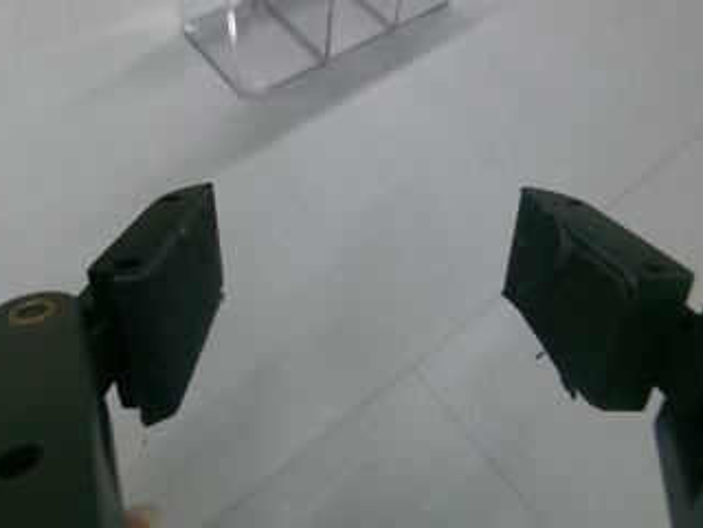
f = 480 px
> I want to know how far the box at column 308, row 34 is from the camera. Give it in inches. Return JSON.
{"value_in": 8.9}
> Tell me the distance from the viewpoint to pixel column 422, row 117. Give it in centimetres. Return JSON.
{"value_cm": 20.8}
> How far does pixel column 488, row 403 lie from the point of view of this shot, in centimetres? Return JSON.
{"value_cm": 15.4}
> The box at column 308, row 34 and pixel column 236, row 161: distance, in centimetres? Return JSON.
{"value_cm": 8.3}
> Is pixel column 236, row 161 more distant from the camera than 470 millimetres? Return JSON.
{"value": false}
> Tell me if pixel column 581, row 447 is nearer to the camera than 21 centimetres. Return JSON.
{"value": true}
